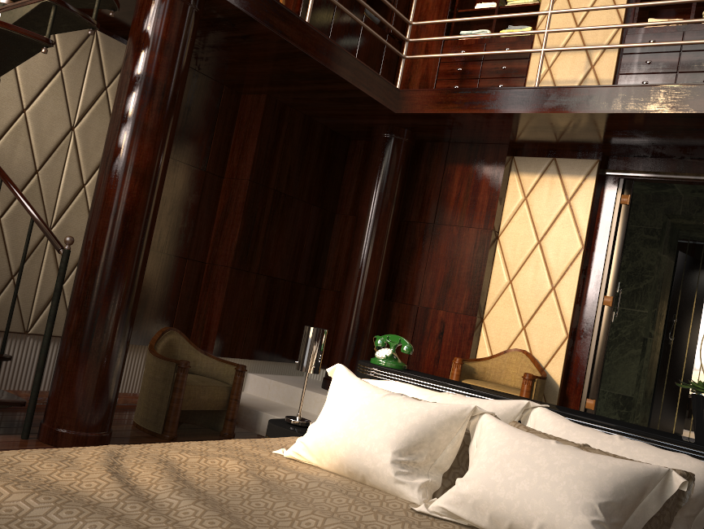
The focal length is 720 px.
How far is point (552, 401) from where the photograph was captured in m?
4.69

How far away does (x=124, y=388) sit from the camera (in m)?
4.57

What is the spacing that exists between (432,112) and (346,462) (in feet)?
10.2

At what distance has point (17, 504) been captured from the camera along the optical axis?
131cm

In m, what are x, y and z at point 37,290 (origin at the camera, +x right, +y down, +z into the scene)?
(-1.75, 0.15, 3.97)

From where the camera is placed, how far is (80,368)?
3224 millimetres

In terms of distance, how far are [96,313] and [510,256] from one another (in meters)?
2.87

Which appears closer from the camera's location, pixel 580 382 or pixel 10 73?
pixel 10 73

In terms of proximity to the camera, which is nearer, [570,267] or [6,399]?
[6,399]

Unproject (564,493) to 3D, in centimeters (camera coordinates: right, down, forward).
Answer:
(49, 53, 168)

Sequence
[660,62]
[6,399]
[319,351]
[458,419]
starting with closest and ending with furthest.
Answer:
[458,419] < [319,351] < [6,399] < [660,62]

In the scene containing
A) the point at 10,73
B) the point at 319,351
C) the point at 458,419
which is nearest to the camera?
the point at 458,419

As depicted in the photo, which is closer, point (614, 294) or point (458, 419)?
point (458, 419)

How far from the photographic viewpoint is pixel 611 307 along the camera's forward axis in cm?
476

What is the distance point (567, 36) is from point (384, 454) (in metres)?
3.98

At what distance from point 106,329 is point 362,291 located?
218 cm

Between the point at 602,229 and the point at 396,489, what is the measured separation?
3.39 m

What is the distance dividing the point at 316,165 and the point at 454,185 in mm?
1059

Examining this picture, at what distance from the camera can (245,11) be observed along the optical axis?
3559mm

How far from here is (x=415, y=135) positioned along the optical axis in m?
5.26

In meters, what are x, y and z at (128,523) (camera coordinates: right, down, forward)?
(-0.41, 0.48, 1.32)

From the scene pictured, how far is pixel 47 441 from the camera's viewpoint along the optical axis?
10.5 feet

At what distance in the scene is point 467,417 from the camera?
2013 mm
